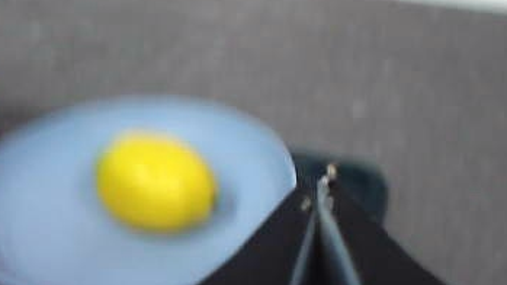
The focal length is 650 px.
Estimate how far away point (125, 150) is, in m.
0.385
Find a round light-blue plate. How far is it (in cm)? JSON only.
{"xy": [18, 224], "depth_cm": 39.3}
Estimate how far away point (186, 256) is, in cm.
38.6
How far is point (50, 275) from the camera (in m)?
0.365
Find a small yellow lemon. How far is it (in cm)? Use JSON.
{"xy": [157, 182], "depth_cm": 37.4}
